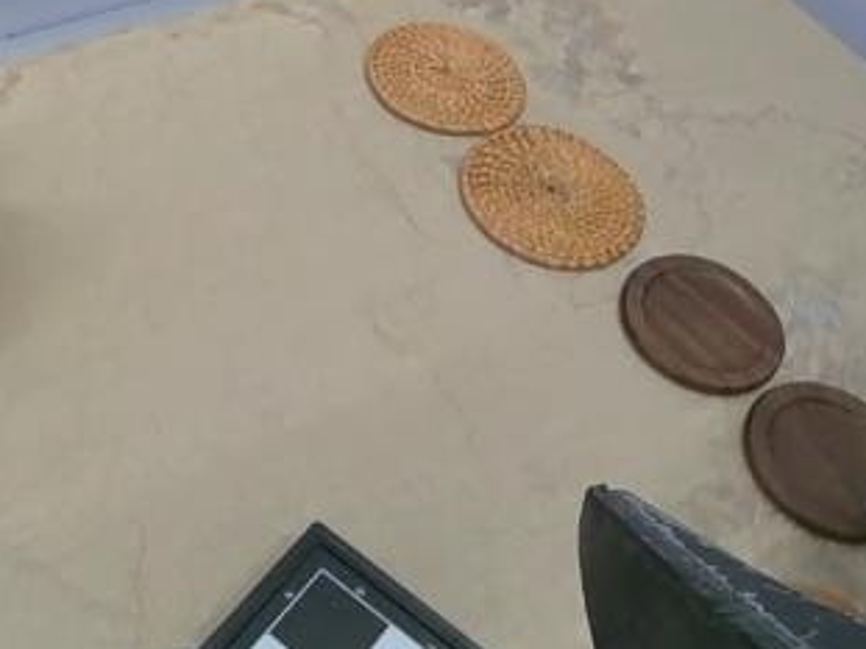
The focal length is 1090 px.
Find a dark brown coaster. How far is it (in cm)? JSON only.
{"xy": [700, 321], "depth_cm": 57.8}
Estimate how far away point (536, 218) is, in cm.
60.8
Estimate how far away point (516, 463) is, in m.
0.514
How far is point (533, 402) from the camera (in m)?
0.537
